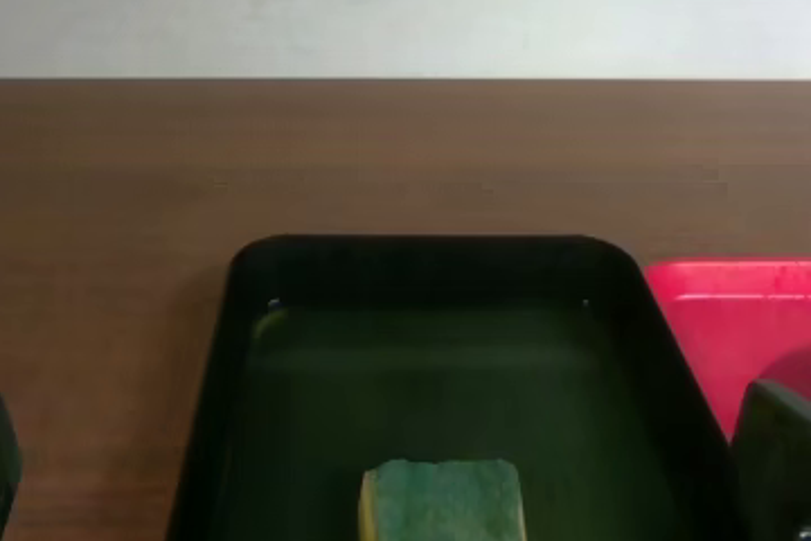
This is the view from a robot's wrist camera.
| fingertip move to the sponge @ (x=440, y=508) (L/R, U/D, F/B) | right: 2 centimetres / down: 13 centimetres / forward: 10 centimetres |
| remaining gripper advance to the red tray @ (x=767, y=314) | 23 centimetres |
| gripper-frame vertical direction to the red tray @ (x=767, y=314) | down |
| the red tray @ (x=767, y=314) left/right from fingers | right: 20 centimetres |
